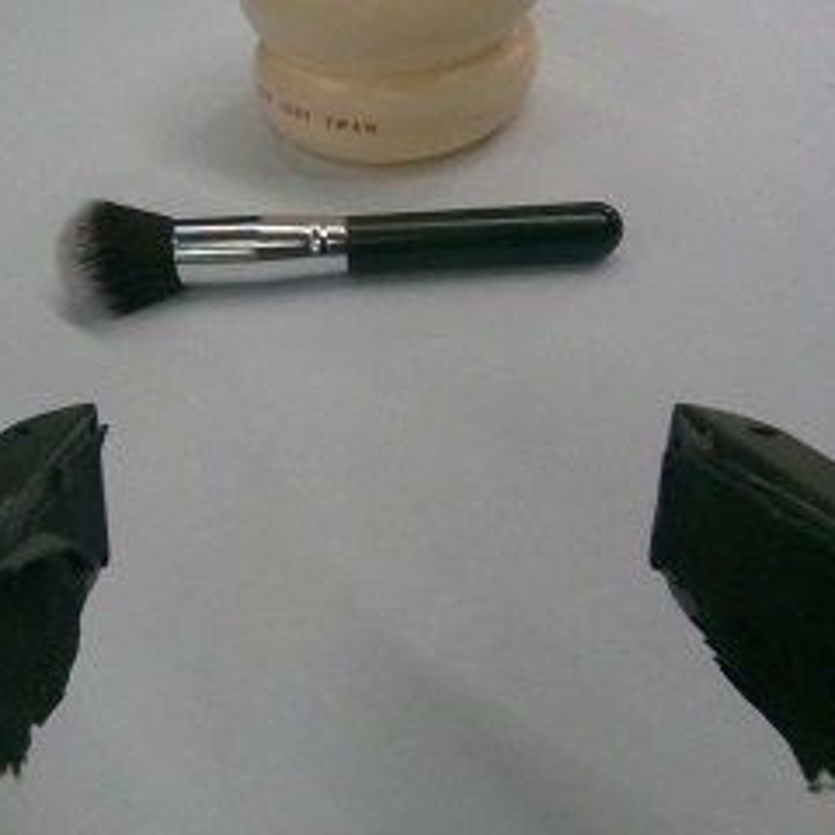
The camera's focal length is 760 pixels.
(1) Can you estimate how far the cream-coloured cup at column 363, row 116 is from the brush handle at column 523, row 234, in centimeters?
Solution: 6.9 centimeters
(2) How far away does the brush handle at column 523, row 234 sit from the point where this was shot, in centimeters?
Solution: 21.6 centimeters
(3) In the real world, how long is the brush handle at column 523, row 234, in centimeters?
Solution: 7.8 centimeters
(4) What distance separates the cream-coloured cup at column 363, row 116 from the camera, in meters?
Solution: 0.244 meters
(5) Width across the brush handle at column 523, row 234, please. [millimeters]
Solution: 17 millimeters
